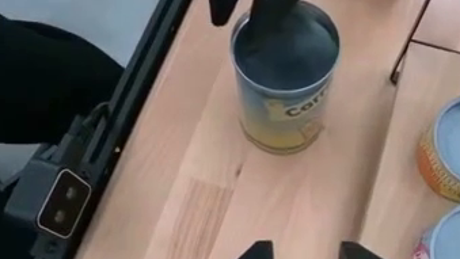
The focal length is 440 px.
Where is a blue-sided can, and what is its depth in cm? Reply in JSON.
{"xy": [285, 63], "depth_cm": 26.4}
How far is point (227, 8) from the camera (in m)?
0.272
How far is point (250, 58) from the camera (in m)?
0.263
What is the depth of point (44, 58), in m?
0.560
